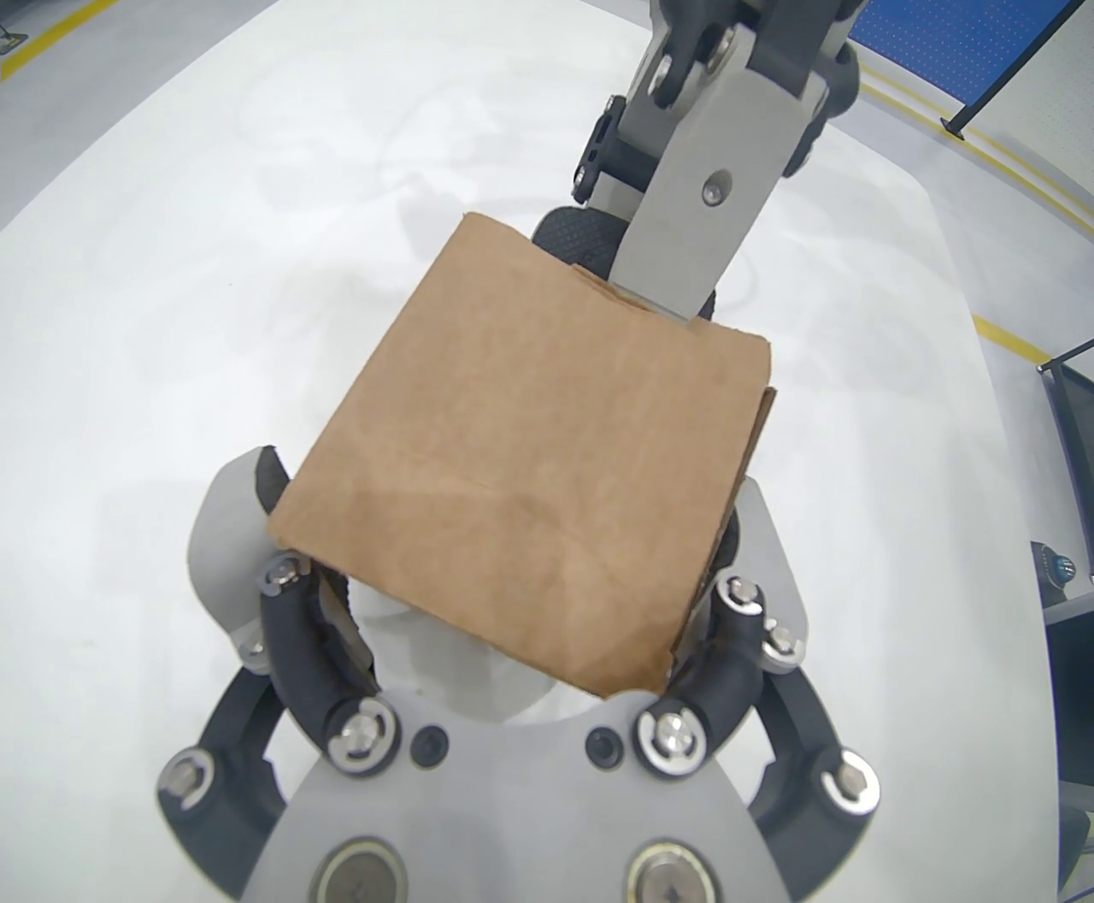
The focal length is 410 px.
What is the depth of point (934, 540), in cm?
21.7
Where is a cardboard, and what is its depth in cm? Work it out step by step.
Position in the image: (533, 459)
Edge pixels: (358, 376), (718, 534)
Span in pixels = √((718 − 358)² + (534 − 376)²) = 393 px
Actual span ≈ 8.9 cm
Depth = focal length × actual span ÷ span in pixels = 410 × 8.9 ÷ 393 = 9.3 cm
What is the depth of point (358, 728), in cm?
5.8
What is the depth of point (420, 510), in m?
0.084
